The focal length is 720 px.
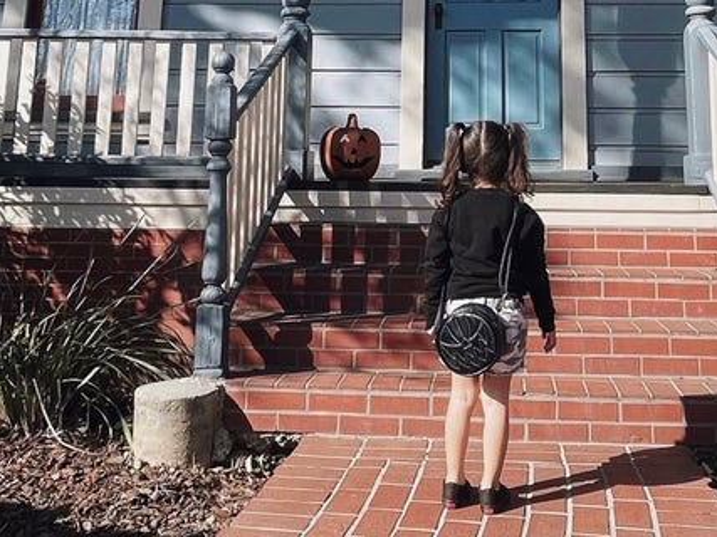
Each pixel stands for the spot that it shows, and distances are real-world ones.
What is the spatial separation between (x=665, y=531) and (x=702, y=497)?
0.31 m

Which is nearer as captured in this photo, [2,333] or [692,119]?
[2,333]

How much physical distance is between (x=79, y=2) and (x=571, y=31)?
159 inches

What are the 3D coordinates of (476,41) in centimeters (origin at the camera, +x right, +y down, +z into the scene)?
(95, -184, 574)

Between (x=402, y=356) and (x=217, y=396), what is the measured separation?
868 mm

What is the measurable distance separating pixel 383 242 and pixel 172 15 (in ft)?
9.79

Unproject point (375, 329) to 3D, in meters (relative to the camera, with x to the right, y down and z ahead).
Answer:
(0.08, 0.29, 3.40)

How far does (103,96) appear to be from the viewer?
435 centimetres

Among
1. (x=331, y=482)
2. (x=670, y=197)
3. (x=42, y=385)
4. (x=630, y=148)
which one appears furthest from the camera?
(x=630, y=148)

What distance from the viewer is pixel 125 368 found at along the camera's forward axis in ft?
11.5

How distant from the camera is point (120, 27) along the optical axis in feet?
20.0

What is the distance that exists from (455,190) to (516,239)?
0.85 feet

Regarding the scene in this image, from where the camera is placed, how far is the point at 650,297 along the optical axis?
3.62 m

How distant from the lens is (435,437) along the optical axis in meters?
2.95

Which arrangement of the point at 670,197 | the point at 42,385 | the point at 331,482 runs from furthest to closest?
the point at 670,197
the point at 42,385
the point at 331,482

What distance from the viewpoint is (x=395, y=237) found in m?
4.22

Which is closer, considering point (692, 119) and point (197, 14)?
point (692, 119)

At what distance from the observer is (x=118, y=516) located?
2.48 m

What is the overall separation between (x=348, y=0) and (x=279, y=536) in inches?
181

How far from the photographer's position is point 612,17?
5.46m

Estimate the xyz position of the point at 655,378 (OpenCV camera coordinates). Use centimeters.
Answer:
(135, 50, 315)

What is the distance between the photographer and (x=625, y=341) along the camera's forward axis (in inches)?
127
